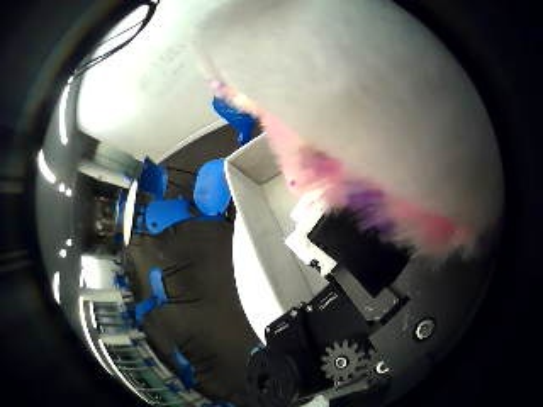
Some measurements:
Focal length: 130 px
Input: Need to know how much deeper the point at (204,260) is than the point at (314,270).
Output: 119.1 centimetres
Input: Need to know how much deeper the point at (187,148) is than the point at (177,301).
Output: 130.8 centimetres
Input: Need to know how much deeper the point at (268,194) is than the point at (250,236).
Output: 17.2 centimetres
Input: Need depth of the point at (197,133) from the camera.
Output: 210.2 centimetres
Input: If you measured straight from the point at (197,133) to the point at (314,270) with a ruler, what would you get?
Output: 279.7 centimetres
